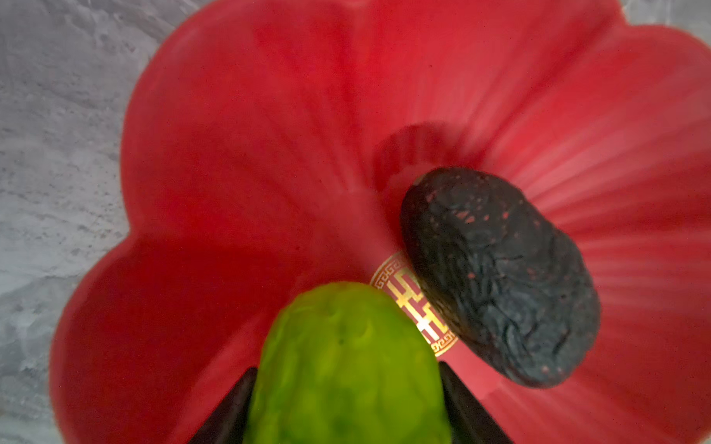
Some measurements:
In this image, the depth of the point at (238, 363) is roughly 10.2 cm.
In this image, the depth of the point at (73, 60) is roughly 10.2 cm.
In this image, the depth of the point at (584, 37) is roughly 8.7 cm.
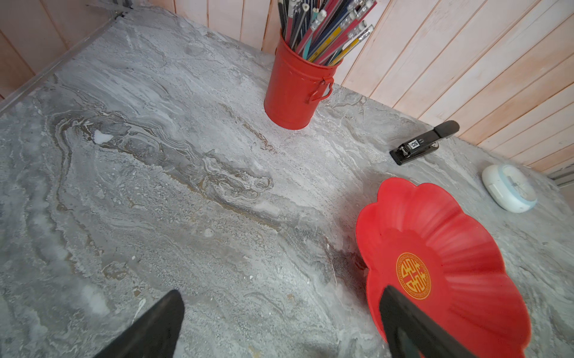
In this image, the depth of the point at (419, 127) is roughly 46.6 cm.
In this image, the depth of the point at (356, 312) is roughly 24.8 cm.
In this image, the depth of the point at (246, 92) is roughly 35.6 cm.
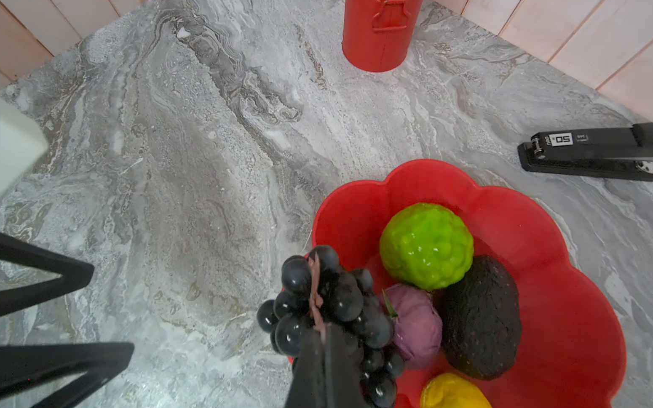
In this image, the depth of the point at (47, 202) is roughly 30.4 cm.
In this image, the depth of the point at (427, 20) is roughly 39.9 cm.
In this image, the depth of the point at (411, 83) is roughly 36.0 cm.
